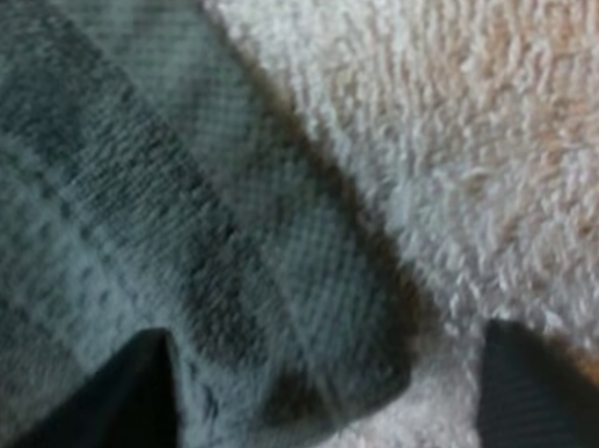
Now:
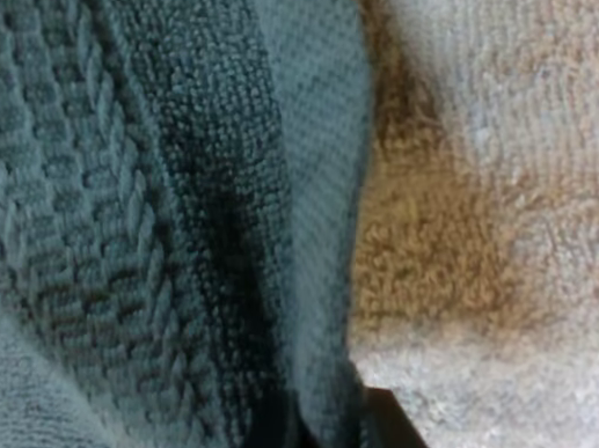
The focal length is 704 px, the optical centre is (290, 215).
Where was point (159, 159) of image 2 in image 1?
out of view
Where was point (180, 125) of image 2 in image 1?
out of view
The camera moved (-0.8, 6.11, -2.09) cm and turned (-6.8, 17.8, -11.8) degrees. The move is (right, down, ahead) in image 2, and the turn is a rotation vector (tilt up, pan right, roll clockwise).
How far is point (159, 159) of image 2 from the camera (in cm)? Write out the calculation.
Match in image 1: out of view, so can't triangulate
Estimated depth ≈ 14.2 cm
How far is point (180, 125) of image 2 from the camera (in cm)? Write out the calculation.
Match in image 1: out of view, so can't triangulate
Estimated depth ≈ 14.2 cm
